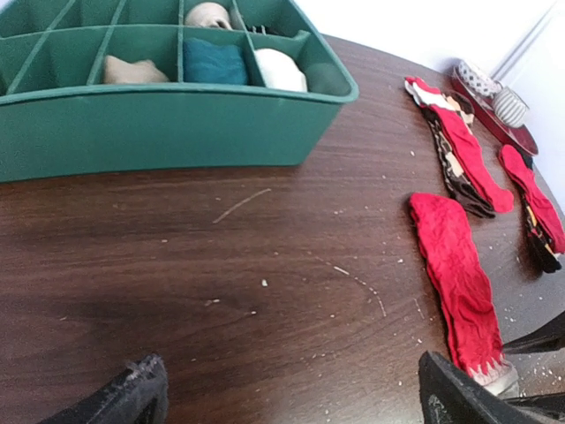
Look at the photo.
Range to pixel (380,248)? 24.0 centimeters
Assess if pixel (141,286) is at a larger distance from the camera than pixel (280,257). no
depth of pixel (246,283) 18.7 centimeters
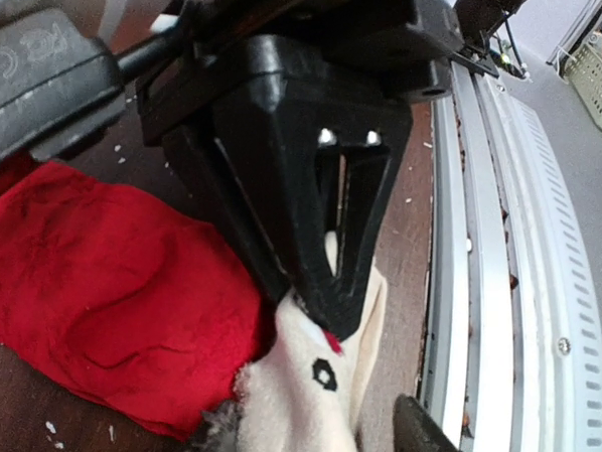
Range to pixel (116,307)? 9.8 centimeters
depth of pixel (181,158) 9.4 centimeters
